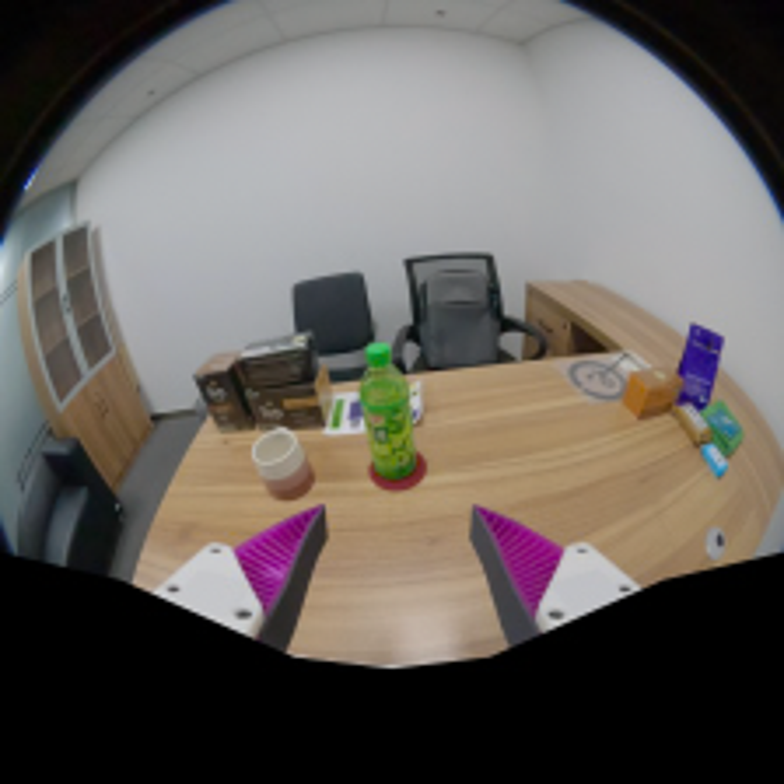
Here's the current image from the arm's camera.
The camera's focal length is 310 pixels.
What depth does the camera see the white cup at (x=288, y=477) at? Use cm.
40.9 cm
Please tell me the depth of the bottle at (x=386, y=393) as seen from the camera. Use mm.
373 mm
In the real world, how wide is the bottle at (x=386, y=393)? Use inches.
2.1 in
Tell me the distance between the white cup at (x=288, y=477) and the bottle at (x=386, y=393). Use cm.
19.0 cm
